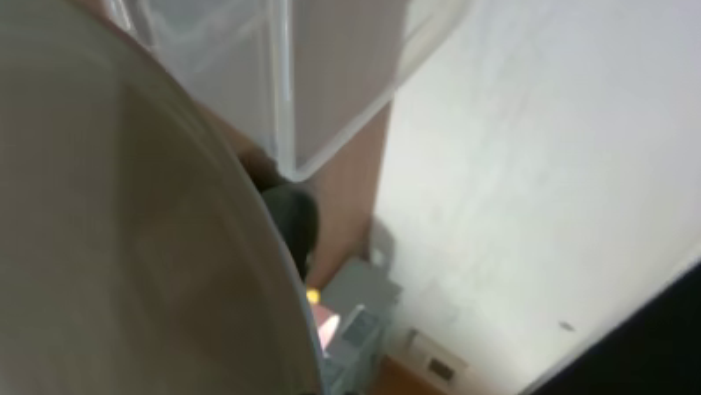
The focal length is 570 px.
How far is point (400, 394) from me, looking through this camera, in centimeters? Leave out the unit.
127.8
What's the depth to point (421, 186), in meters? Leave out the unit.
0.796
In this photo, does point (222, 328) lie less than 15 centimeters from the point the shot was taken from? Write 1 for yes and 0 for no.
1
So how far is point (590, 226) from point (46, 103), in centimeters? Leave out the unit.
62.9
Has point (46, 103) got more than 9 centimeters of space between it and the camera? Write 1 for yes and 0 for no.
1
